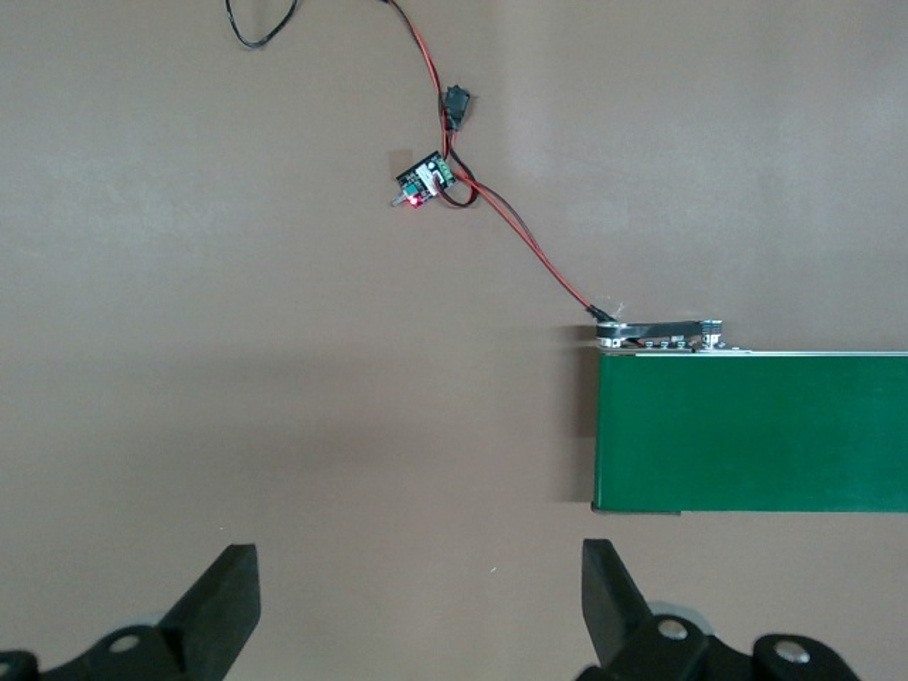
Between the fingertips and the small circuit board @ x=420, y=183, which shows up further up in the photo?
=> In the photo, the small circuit board @ x=420, y=183 appears further up.
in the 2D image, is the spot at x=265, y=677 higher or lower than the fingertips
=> The spot at x=265, y=677 is lower in the 2D image.
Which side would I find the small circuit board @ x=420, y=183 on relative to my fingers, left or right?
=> Left, that's it.
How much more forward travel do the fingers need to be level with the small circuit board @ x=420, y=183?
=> Roughly 39.0 centimetres.
